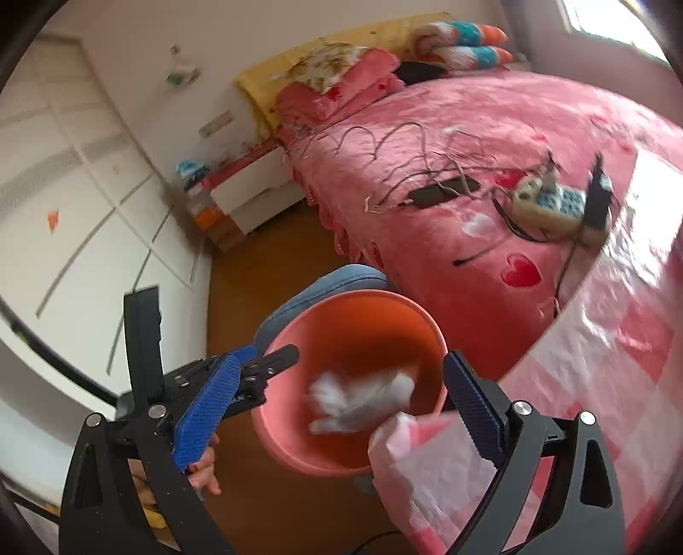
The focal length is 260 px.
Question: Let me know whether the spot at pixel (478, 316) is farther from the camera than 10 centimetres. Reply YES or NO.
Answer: YES

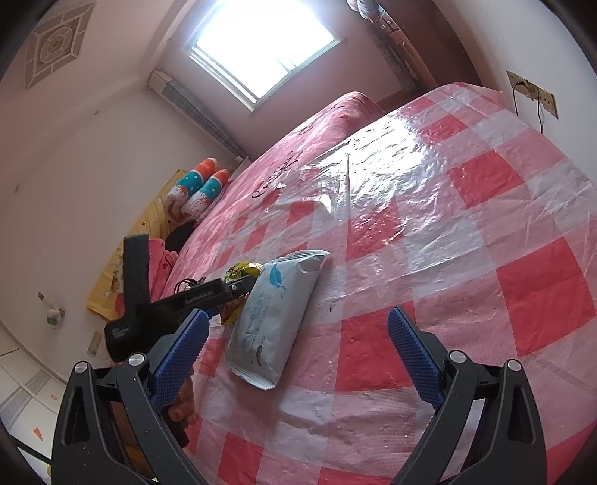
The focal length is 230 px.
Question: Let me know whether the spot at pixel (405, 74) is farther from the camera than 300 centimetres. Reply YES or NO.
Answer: NO

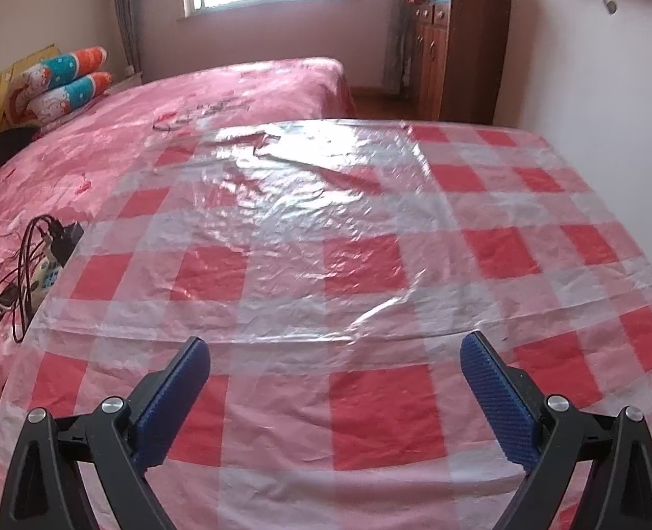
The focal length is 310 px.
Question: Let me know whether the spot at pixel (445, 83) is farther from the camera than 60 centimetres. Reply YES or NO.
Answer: YES

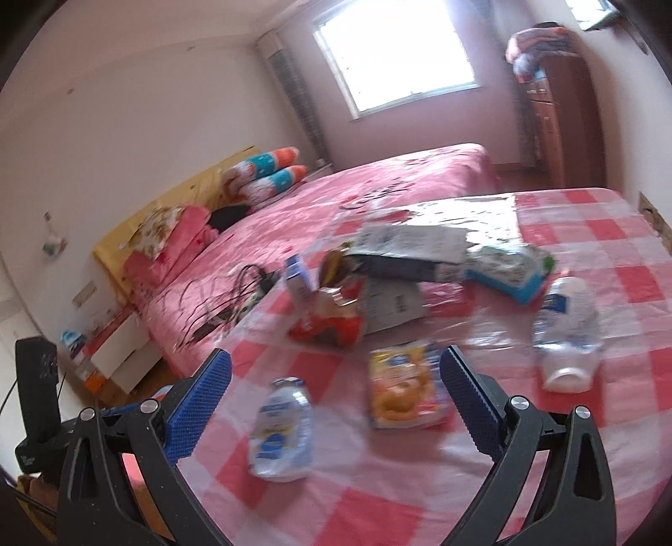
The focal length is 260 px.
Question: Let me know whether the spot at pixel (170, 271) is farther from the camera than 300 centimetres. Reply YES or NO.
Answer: NO

